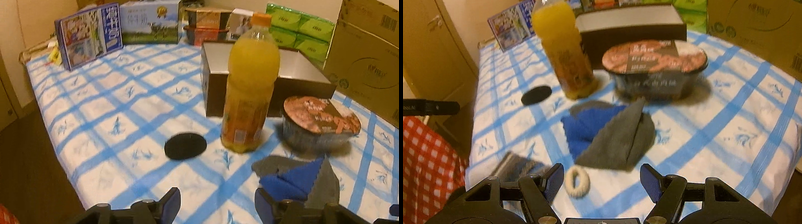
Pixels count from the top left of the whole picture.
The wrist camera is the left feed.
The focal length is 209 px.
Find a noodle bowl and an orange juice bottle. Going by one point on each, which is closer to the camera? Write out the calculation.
Noodle bowl: at (321, 123), depth ≈ 39.2 cm
Orange juice bottle: at (250, 82), depth ≈ 32.4 cm
Compare the depths: 32.4 < 39.2
Closer to the camera: orange juice bottle
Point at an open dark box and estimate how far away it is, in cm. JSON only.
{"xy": [298, 87], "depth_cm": 46.6}
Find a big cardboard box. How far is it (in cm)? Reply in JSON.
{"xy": [383, 57], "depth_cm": 49.7}
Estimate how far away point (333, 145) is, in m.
0.43
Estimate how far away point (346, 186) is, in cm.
39.0
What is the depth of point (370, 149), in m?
0.48
